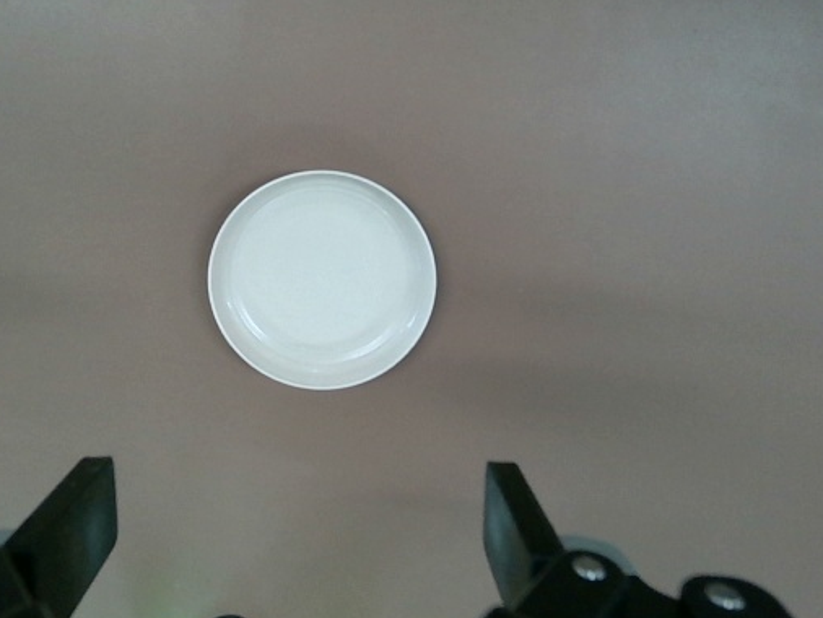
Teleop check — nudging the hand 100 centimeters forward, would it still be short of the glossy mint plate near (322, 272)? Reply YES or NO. NO
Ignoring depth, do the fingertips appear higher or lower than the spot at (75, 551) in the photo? higher
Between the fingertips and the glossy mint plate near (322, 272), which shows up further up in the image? the glossy mint plate near (322, 272)
